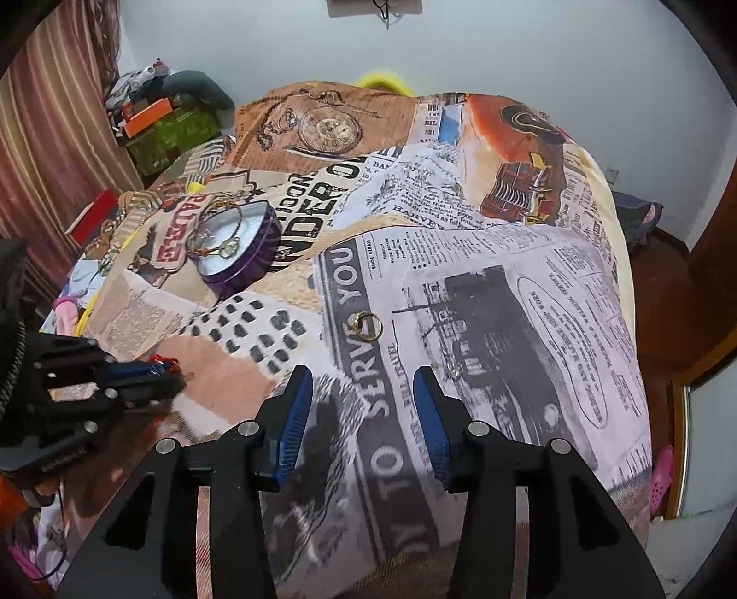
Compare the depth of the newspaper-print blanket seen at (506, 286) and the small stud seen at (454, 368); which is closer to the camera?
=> small stud
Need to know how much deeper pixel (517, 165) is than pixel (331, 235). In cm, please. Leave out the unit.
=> 13.7
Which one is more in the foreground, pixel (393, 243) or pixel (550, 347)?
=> pixel (550, 347)
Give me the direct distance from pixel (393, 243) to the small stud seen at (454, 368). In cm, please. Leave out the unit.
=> 10.0
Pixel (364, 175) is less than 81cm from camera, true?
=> yep
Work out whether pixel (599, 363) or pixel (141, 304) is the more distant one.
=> pixel (141, 304)
